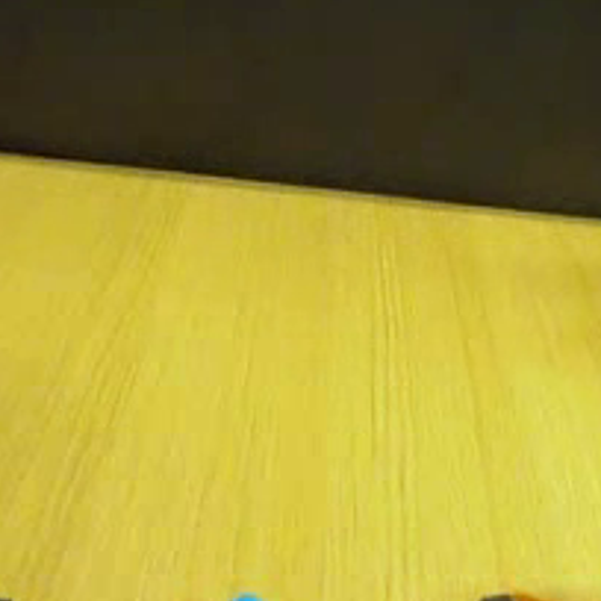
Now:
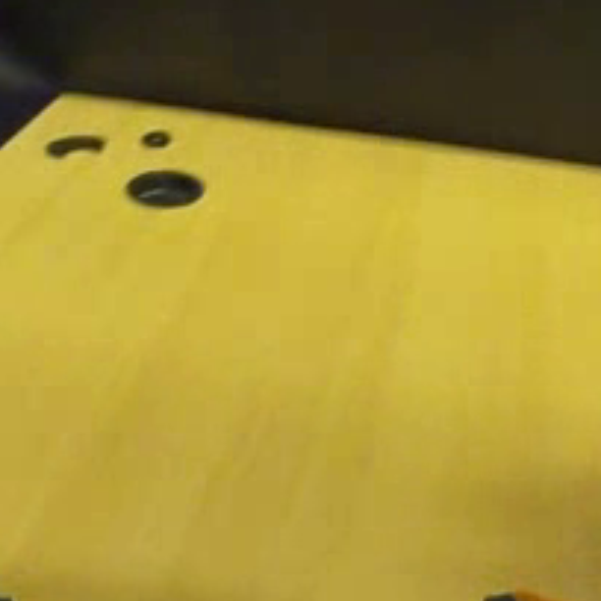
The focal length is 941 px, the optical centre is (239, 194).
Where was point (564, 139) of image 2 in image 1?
[354, 162]
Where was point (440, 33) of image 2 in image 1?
[181, 28]
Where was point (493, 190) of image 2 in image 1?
[262, 230]
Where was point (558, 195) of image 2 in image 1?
[348, 235]
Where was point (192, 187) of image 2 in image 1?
out of view
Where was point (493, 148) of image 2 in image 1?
[263, 176]
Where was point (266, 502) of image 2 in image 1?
out of view
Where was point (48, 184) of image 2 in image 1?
out of view
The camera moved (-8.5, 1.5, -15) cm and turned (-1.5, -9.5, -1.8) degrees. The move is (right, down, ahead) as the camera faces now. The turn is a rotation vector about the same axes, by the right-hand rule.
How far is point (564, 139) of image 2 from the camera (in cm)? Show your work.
Same point in image 1: (354, 162)
Lens distortion: too large to triangulate
Depth ≈ 65.5 cm
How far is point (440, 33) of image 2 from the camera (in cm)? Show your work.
Same point in image 1: (181, 28)
Lens distortion: too large to triangulate
Depth ≈ 63.0 cm
